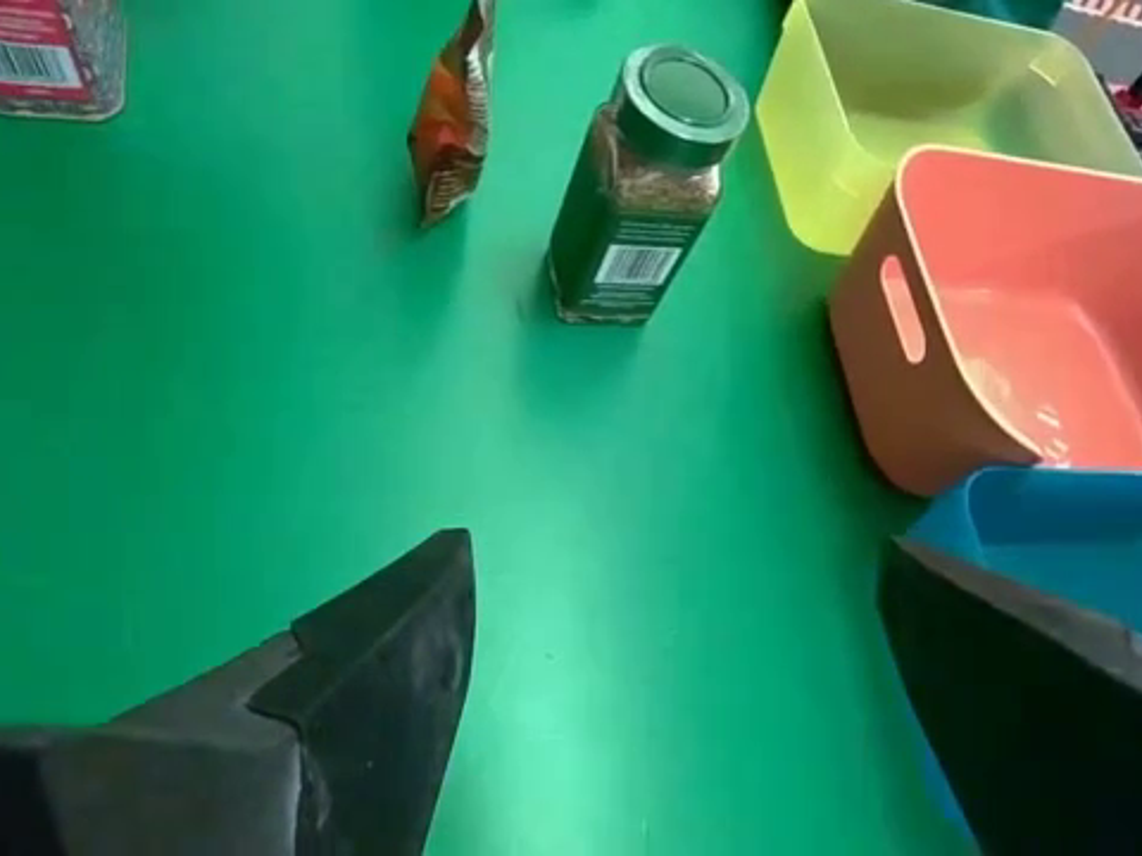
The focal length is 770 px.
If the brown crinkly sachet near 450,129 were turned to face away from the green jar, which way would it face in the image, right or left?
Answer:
left
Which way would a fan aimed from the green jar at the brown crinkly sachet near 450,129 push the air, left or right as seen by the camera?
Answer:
left
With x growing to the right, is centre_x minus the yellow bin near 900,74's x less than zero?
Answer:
yes
